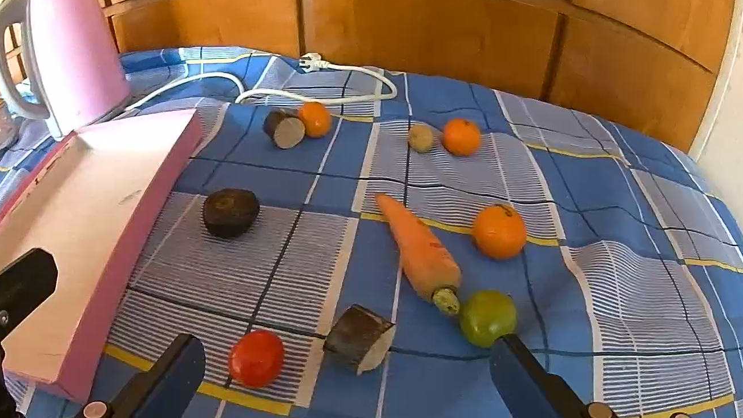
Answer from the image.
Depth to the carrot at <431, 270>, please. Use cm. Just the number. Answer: 19.6
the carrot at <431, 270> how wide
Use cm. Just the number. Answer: 2.7
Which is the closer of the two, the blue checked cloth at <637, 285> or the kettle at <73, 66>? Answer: blue checked cloth
